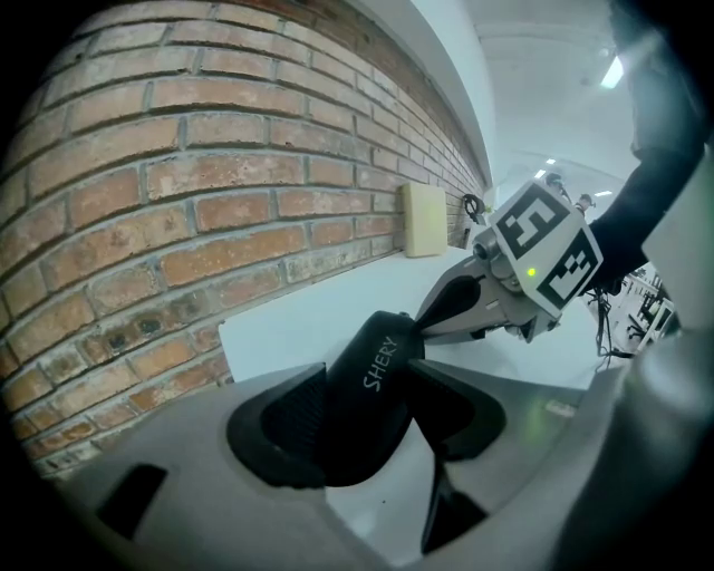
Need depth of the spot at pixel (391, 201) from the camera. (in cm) 45.2 cm
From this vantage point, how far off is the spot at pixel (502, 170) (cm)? 151.0 cm
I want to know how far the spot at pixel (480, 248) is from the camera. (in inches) 5.6 in
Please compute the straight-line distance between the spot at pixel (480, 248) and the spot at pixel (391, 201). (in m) 0.372 m
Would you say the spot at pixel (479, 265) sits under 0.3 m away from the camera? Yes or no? Yes
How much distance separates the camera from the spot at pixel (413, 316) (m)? 0.255 m
